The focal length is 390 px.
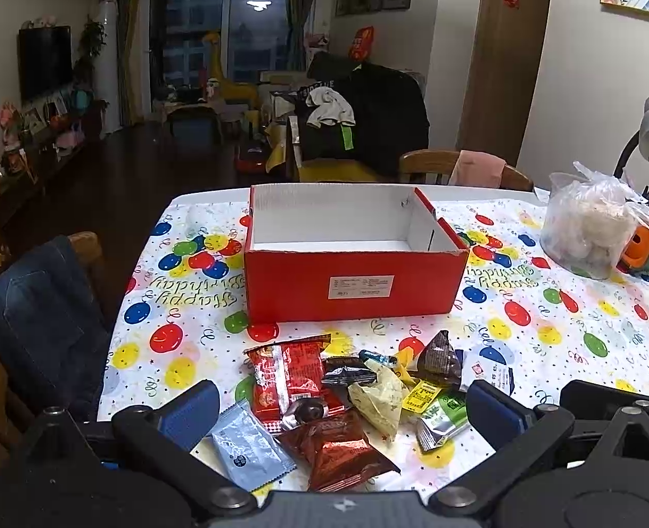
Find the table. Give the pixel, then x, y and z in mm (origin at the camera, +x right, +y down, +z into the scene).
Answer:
(571,313), at (412, 77, 545)

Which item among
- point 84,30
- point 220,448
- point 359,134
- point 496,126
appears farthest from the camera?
point 84,30

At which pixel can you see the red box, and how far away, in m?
(355,278), 0.473 m

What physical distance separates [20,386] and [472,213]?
0.948 meters

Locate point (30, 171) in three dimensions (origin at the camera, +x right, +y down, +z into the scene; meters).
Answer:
(-2.304, -0.766, 2.303)

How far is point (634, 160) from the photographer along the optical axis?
34.76 inches

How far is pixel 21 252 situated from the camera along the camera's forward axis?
1878 millimetres

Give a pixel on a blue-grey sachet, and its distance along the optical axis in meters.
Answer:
(249, 448), 0.330 meters

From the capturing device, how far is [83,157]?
335.4cm

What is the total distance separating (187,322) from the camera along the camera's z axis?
1.611ft

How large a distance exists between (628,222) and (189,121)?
13.863 ft

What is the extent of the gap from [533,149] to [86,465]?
5.608 ft

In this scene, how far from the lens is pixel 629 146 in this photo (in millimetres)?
783

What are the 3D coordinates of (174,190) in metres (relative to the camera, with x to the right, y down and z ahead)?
(-1.088, -0.547, 2.629)

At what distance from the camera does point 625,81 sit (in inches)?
34.34

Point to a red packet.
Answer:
[285, 376]

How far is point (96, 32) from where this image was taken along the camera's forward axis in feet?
10.809

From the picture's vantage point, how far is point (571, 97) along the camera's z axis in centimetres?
113.6

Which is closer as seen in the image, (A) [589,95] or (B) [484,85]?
(A) [589,95]

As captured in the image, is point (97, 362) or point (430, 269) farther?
point (97, 362)

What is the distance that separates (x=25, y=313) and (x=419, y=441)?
591 millimetres
